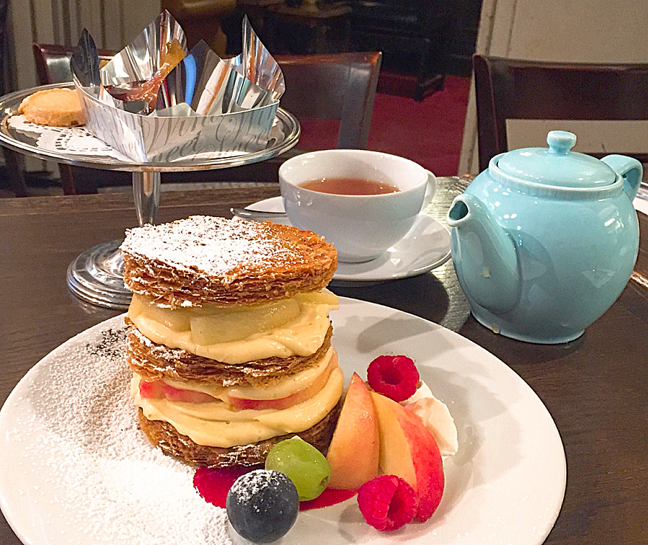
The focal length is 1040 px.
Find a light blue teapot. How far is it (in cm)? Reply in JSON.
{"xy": [546, 238], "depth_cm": 57.0}
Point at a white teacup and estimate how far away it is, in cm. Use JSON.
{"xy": [354, 211], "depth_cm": 63.5}
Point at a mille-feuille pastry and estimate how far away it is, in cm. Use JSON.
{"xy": [231, 337], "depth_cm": 50.1}
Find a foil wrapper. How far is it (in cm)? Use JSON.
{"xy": [180, 96], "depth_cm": 65.9}
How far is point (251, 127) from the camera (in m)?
0.625
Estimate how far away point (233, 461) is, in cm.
50.6
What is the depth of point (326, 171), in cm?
70.1
